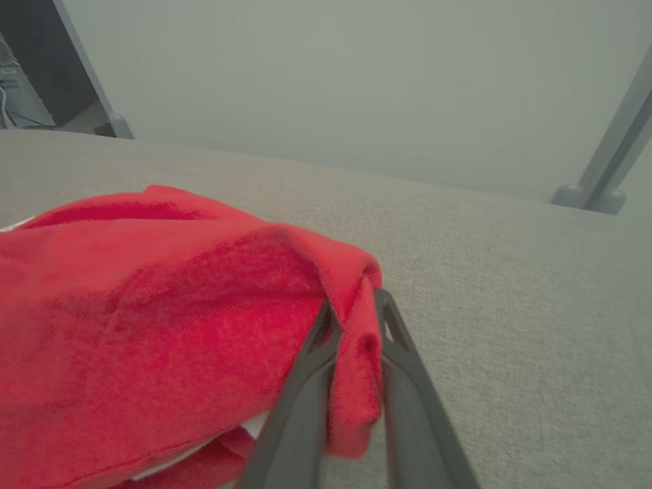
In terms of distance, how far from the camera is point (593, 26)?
38.1 cm

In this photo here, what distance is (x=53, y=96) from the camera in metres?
0.962

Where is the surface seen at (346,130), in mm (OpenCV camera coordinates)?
(37, -201, 592)

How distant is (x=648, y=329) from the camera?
0.630 ft

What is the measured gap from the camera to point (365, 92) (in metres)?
0.534

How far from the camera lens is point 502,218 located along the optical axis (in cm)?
27.5

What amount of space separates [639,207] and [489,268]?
514 millimetres

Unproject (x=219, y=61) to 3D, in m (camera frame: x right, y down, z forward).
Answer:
(-0.179, -0.308, 0.573)

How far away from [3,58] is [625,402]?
1.339m

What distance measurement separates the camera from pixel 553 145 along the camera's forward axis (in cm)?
49.5

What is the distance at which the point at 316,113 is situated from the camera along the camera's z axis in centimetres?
58.6

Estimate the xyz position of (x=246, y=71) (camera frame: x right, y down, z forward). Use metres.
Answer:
(-0.133, -0.291, 0.572)

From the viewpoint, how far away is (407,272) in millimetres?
227

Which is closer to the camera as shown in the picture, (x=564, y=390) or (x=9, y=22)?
(x=564, y=390)

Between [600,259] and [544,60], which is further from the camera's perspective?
[544,60]

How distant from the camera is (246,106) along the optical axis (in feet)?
2.032

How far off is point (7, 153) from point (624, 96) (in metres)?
0.781

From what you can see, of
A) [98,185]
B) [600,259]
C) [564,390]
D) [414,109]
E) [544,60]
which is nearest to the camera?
[564,390]

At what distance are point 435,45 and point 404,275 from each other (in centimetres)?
39.2

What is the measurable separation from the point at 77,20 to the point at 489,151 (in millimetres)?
727

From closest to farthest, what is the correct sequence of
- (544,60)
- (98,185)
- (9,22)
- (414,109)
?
(98,185) < (544,60) < (414,109) < (9,22)

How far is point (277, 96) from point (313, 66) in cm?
8.9

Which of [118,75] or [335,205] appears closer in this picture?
[335,205]
